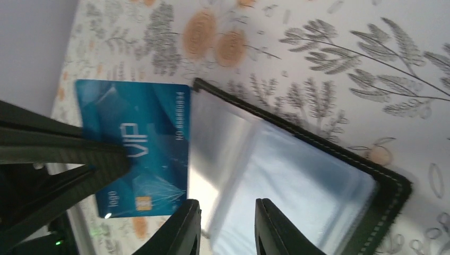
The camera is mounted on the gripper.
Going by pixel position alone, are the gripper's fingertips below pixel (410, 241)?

Nope.

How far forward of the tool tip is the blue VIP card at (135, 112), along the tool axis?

1.4 in.

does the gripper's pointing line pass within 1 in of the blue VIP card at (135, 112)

Nope.

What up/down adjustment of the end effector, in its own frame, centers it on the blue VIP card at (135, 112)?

Up: 1.1 in.

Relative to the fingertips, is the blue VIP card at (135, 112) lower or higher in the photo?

Higher.

